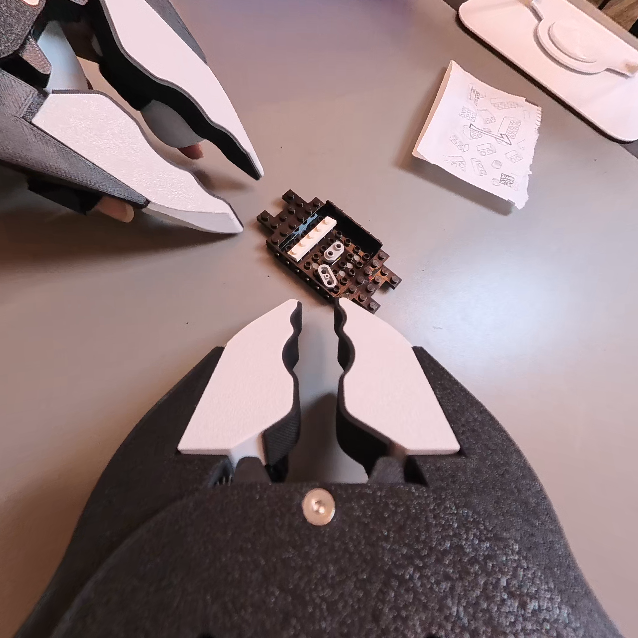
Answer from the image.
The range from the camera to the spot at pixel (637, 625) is 5.4 inches.
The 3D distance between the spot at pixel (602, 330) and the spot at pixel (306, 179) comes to 9.4 inches.
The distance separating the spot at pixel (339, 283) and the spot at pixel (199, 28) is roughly 10.0 inches.
